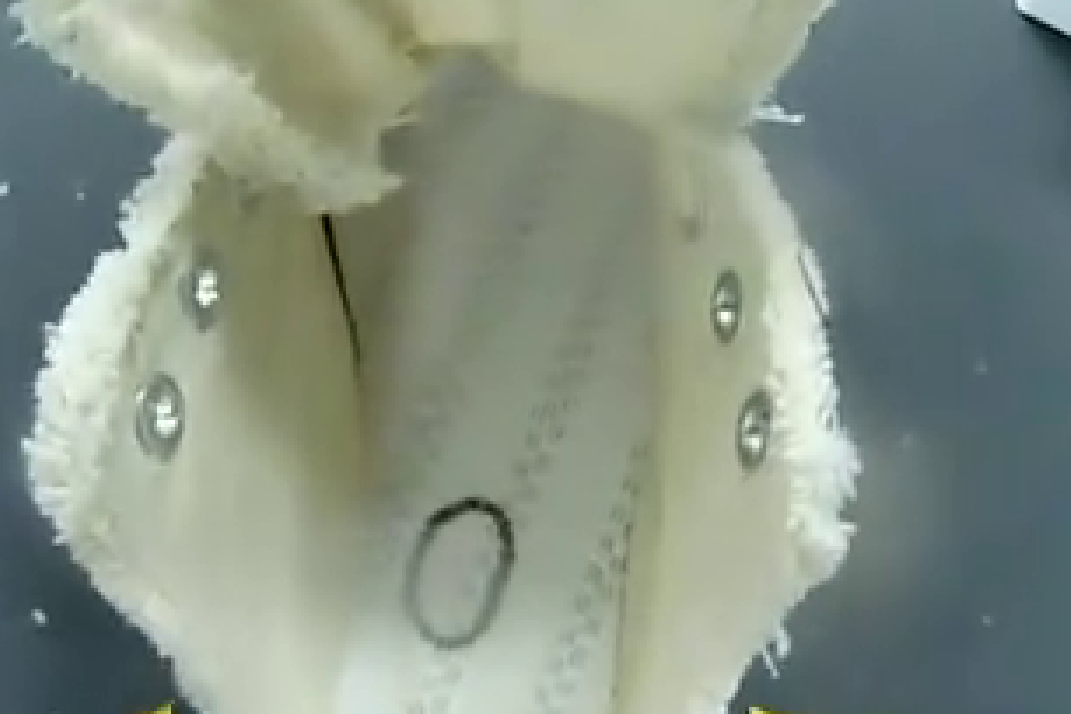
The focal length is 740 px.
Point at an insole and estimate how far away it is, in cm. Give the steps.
Location: (502, 271)
Edge pixels: (373, 485), (639, 491)
Apparent span = √((639 − 373)² + (491 − 485)²) = 266 px
Actual span ≈ 6.0 cm
Distance = focal length × actual span / apparent span = 740 × 6.0 / 266 = 16.7 cm
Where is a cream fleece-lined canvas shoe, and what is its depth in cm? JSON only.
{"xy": [439, 435], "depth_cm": 17.0}
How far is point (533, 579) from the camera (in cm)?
16.2
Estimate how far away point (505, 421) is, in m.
0.17
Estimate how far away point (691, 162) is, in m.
0.10
